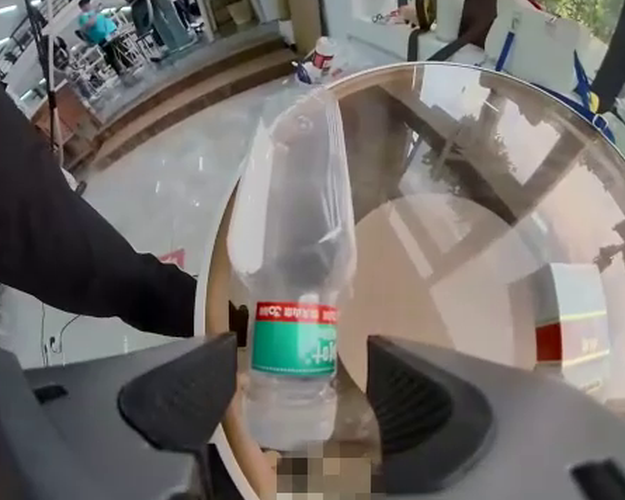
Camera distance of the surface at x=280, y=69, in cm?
112 centimetres.
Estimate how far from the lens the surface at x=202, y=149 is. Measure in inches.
37 inches.
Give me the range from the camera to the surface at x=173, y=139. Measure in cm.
104 centimetres.
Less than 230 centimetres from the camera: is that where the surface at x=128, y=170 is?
Yep.
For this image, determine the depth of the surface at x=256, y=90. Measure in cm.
113 centimetres.
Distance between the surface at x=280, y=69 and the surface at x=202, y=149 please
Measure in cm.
80 centimetres.
